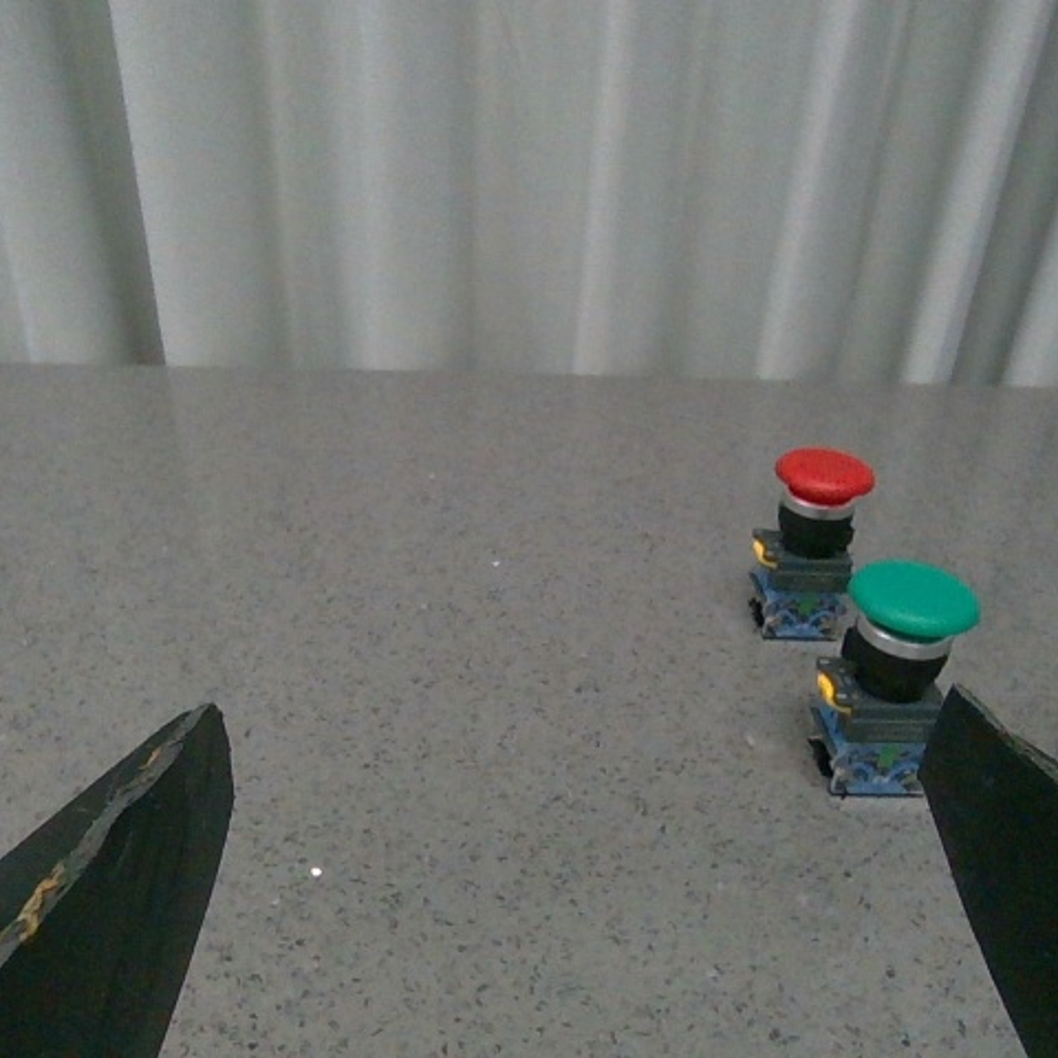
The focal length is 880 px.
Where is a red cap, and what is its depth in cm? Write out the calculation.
Position in the image: (821, 474)
Opposite edges: (779, 477), (873, 477)
Apparent size = 873 - 779 = 94 px
Real size: about 3.6 cm
Distance = focal length * real size / apparent size = 880 * 3.6 / 94 = 33.7 cm
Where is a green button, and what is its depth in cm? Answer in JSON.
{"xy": [913, 600], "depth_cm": 26.6}
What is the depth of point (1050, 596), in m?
0.408
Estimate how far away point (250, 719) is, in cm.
32.9
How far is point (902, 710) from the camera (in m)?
0.277
